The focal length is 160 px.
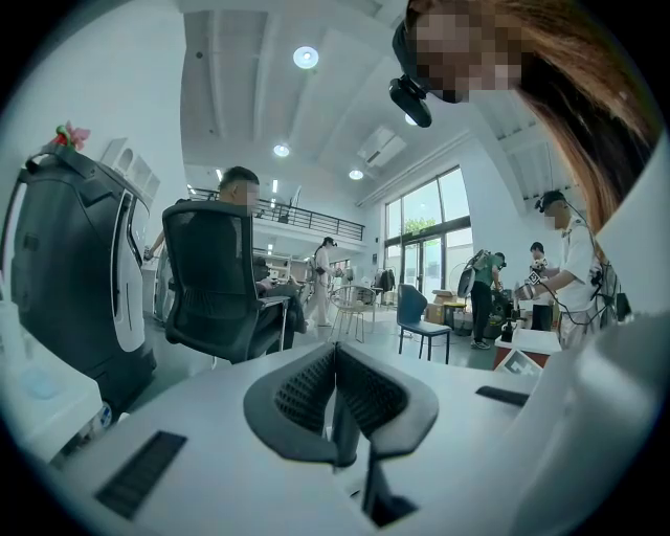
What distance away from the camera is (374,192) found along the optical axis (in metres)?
6.460

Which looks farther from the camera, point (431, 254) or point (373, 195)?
point (373, 195)

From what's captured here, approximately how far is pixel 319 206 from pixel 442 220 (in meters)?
4.903

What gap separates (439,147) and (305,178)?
5127 mm

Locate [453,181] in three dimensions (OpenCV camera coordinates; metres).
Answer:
(3.809, -2.714, 4.026)

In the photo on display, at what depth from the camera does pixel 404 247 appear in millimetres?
5887

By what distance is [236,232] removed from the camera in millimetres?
504

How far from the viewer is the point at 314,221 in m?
6.838

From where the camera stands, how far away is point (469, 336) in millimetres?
2525

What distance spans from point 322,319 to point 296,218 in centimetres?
499.8

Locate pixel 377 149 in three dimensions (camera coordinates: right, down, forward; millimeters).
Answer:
(1476, -4074, 4686)

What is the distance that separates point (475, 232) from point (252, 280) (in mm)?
4815

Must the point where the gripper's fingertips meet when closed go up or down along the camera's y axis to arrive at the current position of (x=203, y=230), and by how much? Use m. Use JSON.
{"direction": "up", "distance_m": 0.187}

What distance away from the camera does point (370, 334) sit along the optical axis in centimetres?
246.7

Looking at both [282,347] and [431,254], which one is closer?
[282,347]

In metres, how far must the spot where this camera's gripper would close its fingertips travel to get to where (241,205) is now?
0.560

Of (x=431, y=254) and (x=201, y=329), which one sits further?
(x=431, y=254)

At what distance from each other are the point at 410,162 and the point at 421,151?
55.3 centimetres

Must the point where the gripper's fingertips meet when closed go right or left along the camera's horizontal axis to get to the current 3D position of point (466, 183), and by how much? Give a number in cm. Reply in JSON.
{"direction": "right", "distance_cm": 370.7}

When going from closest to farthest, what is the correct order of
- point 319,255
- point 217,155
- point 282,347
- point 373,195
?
point 282,347 → point 319,255 → point 217,155 → point 373,195

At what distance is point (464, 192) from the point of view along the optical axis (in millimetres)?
3728

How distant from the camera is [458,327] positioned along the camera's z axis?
2.767m

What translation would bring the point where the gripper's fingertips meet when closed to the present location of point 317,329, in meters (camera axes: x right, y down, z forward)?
(-0.294, 1.001, 2.418)

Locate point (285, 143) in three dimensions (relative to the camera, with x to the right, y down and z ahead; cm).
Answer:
(-186.6, -460.9, 496.1)

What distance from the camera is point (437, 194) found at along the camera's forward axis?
4.612 metres

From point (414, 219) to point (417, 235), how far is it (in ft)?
2.263

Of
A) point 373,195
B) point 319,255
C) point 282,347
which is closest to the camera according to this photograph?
point 282,347
